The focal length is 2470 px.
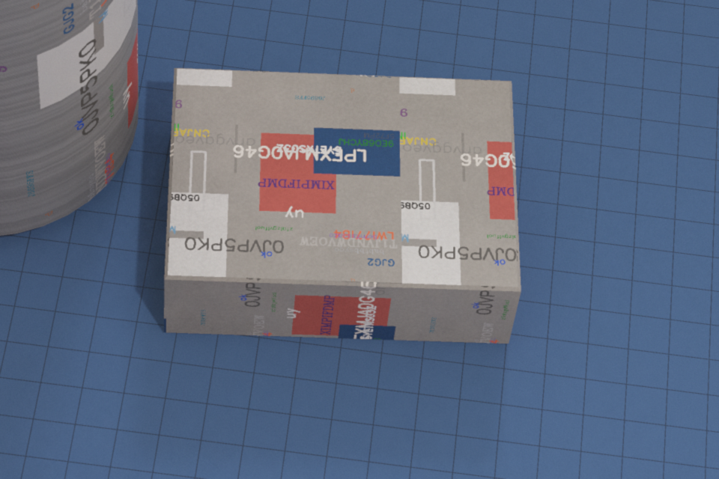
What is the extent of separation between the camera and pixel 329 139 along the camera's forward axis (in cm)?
62.9

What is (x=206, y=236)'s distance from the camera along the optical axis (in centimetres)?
61.0

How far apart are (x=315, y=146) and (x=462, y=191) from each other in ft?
0.128

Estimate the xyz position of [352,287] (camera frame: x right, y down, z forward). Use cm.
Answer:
(-0.2, 1.2, 60.7)

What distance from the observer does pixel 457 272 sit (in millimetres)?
610

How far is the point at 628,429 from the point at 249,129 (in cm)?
12.2

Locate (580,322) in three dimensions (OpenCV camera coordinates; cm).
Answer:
(5.7, 2.1, 63.6)

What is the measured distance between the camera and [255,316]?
619 mm

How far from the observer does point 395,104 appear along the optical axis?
63.6 cm

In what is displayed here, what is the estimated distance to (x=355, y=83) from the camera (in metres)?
0.639

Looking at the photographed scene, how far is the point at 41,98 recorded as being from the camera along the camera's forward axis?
23.17 inches

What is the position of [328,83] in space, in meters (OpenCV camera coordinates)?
(-0.008, -0.040, 0.638)

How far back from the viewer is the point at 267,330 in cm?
62.4

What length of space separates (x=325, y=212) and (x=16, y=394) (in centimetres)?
8.9

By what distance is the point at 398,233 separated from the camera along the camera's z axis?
0.615 metres

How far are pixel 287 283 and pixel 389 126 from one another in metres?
0.054

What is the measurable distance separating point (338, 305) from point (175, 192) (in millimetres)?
49

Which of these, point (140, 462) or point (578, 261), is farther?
point (578, 261)

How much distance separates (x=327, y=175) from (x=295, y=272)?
3.0 centimetres
